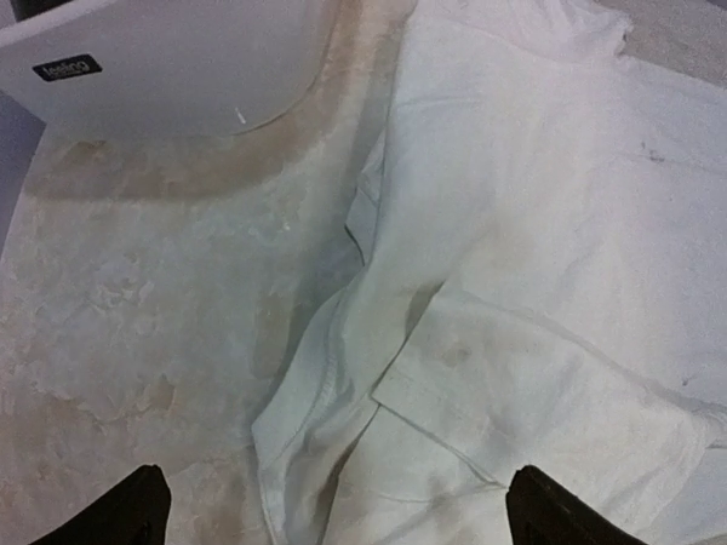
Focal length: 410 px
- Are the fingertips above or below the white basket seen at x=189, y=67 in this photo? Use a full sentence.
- The fingertips appear below the white basket seen at x=189, y=67 in the photo.
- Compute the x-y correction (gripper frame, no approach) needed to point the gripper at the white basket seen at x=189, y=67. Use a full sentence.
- The alignment correction needed for the white basket in the tool frame is 0.075 metres left and 0.111 metres up.
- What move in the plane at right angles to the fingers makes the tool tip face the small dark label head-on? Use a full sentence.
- Before approaching the small dark label, the arm must first move 0.135 metres left and 0.121 metres up.
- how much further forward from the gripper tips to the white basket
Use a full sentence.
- The white basket lies ahead of the gripper tips, along the gripper axis, by 0.147 metres.
